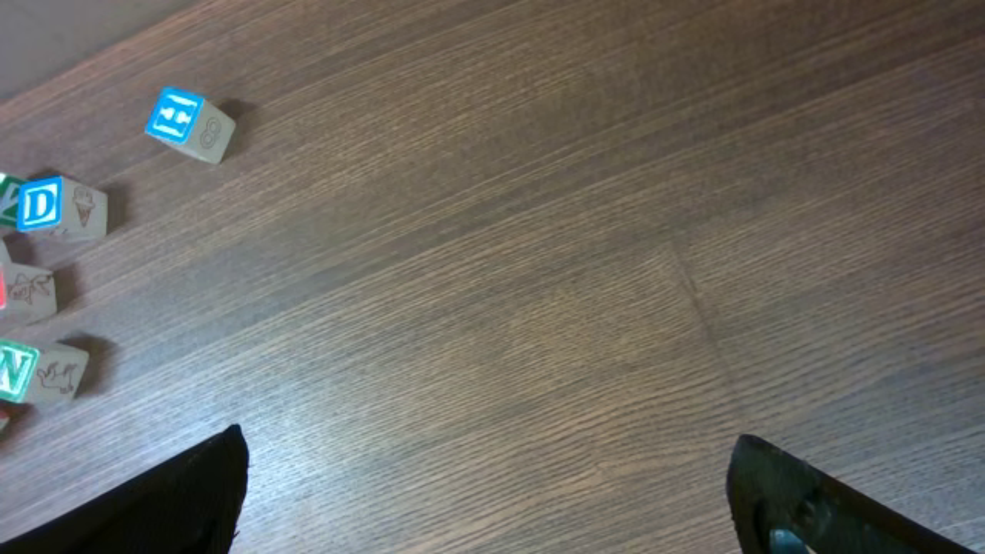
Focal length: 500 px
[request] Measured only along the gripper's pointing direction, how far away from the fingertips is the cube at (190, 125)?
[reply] 0.223m
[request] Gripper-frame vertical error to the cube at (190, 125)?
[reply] up 0.031m
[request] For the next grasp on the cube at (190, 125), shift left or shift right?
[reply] left
